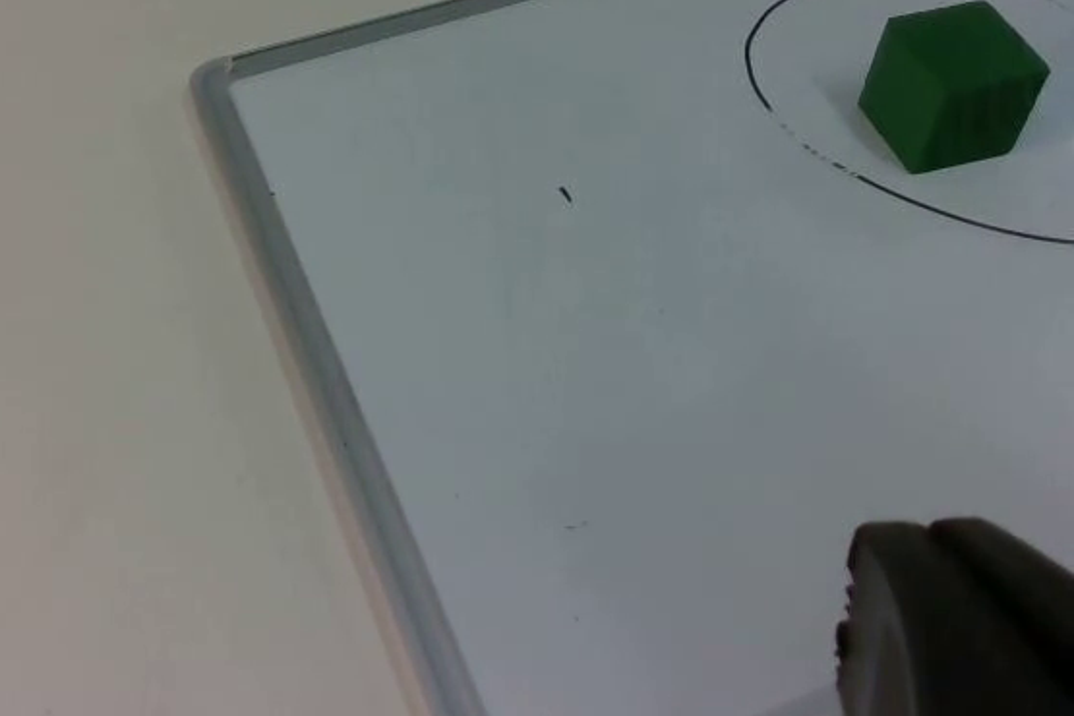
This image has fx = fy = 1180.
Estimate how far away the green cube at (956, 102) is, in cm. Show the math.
Actual size ≈ 6.6 cm
Edge pixels: (938, 10), (968, 160)
Apparent size = √((968 - 938)² + (160 - 10)²) = 153 px
Depth = focal length × actual size / apparent size = 1180 × 6.6 / 153 = 50.9 cm
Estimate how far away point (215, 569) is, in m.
0.410
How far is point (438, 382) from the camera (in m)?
0.460
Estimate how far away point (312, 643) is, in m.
0.392
